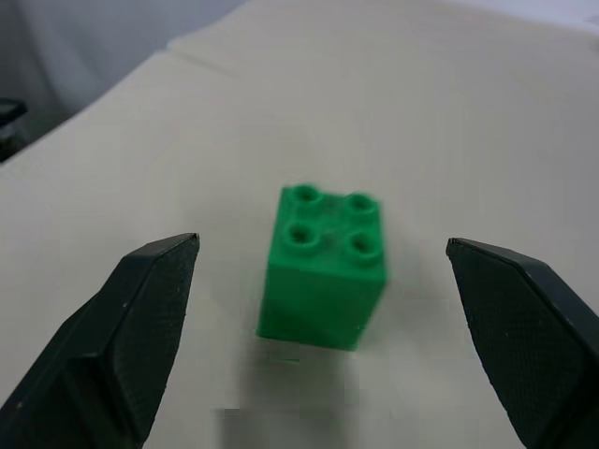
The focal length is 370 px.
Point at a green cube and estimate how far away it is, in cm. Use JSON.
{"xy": [325, 275], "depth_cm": 10.1}
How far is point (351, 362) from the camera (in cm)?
11.8
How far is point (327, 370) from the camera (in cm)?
11.6
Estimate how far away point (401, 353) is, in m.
0.119
